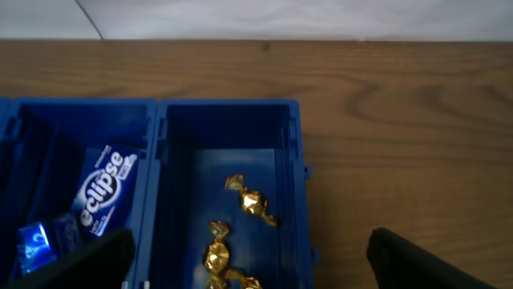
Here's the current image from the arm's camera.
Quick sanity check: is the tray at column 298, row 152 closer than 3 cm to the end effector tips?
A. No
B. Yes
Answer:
A
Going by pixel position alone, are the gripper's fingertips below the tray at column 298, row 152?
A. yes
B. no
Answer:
A
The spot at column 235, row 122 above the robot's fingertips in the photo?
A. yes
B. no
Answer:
A
